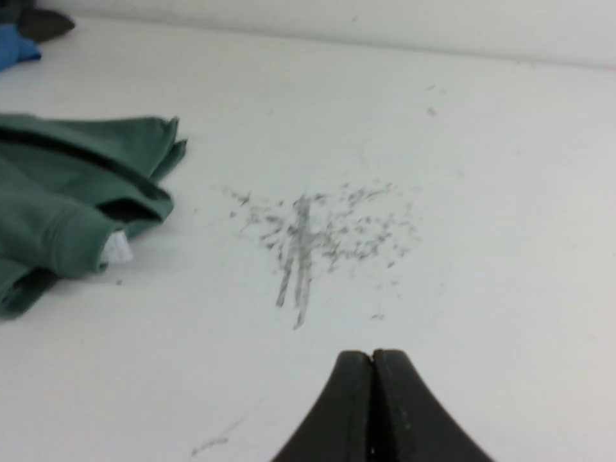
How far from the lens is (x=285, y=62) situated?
0.707m

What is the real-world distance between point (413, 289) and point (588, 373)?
0.111 metres

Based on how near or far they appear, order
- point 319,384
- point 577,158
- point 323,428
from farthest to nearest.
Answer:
point 577,158, point 319,384, point 323,428

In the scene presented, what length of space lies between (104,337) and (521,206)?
0.308m

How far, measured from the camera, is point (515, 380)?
299 mm

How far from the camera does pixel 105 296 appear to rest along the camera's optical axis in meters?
0.361

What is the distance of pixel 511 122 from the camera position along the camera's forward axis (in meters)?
0.567

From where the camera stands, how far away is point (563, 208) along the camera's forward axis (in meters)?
0.437

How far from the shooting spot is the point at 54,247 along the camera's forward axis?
339 millimetres

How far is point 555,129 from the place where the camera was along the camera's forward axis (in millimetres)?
553

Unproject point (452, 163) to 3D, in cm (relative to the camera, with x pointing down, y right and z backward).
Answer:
(-5.8, 12.5, -49.8)

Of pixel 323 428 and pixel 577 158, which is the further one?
pixel 577 158

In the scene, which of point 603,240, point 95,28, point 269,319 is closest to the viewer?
point 269,319

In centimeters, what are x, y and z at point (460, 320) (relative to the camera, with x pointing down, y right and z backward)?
(5.3, 9.0, -33.7)

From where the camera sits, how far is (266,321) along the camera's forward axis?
1.116ft

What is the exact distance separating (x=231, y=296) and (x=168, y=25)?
0.587 metres

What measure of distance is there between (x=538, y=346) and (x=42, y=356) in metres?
0.270

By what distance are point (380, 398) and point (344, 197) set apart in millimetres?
365

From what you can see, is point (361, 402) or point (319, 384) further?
point (319, 384)

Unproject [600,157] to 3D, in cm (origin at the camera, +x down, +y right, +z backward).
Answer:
(-6.6, 26.2, -50.7)

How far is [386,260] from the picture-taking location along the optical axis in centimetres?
38.6

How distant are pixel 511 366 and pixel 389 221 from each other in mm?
152

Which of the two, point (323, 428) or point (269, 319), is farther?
point (269, 319)
